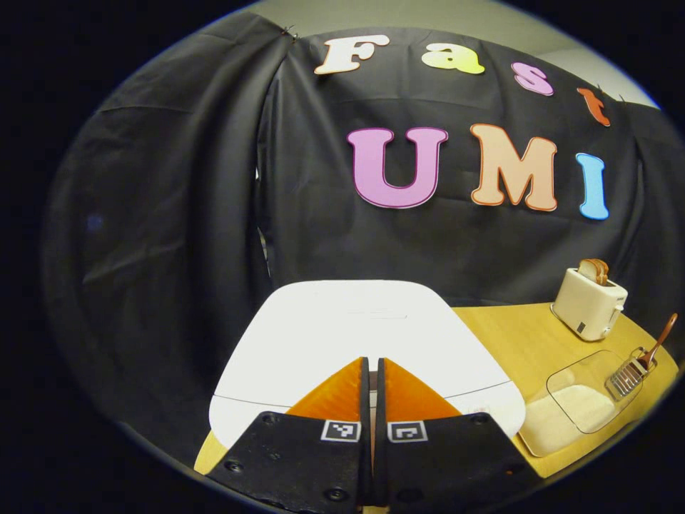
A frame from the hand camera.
> Report the depth value at the spot at 290,156. Measure in cm. No need to be exact. Answer in a sentence.
The distance between the lens and the spot at 290,156 is 63 centimetres.
> Please tell me the depth of the spot at 460,240 as seen from the camera. Measure in cm. No need to be exact. Answer in a sentence.
The spot at 460,240 has a depth from the camera of 62 centimetres.
> Compare the spot at 264,376 with the spot at 266,242: which one is closer to the camera? Answer in a sentence.
Of the spot at 266,242 and the spot at 264,376, the one nearer the lens is the spot at 264,376.
> In terms of distance to the camera, which is greater: the spot at 500,353 or the spot at 317,203? Answer in a sentence.
Of the spot at 500,353 and the spot at 317,203, the one farther from the camera is the spot at 317,203.
> the depth at the spot at 427,227 (cm)? No need to be exact. Answer in a sentence.
In camera coordinates, the spot at 427,227 has a depth of 64 centimetres.
